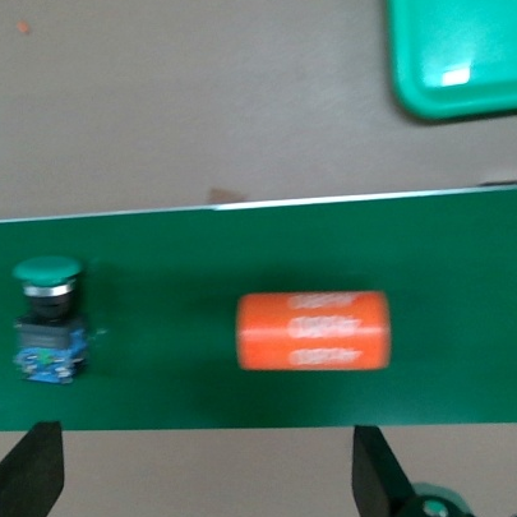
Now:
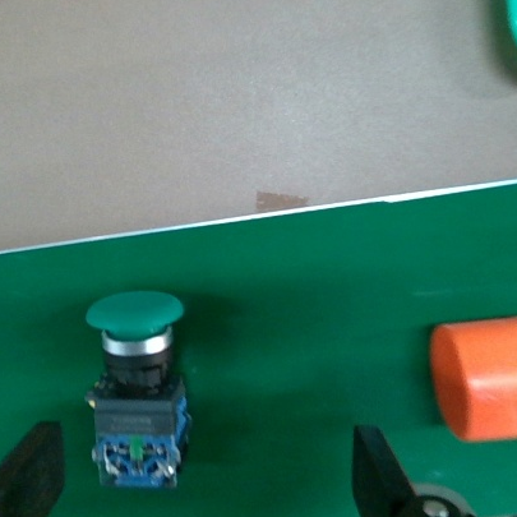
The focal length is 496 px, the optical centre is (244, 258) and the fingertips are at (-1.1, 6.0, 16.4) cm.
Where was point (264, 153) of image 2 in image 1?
[216, 159]
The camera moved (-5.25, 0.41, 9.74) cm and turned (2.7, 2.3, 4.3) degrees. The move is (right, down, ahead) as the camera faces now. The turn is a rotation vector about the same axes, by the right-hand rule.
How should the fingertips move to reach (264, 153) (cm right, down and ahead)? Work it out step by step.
In image 1: (216, 159)
Lens distortion: small
With the camera's turn undone = (216, 159) rotated by (-2.7, -2.3, -4.3) degrees = (190, 186)
Parallax in x = 190 - 264 = -74 px
Pixels from centre = 190 - 244 = -54 px
Depth = (focal length * move right - pixels from centre * move ahead) / parallax = (496 * (-5.25) - (-54) * 9.74) / (-74) = (-2604 - (-525.96)) / (-74) = -2078.04 / (-74) = 28.1 cm
Right of the camera = (x - centre x) * depth / focal length = (264 - 244) * 28.1 / 496 = 1.1 cm
Down from the camera = (y - centre y) * depth / focal length = (153 - 258) * 28.1 / 496 = -5.9 cm
Offset = (right, down, depth) - fingertips = (1.1, -5.9, 28.1) - (-1.1, 6.0, 16.4) = (2.2, -11.9, 11.7) cm
Between the fingers? no
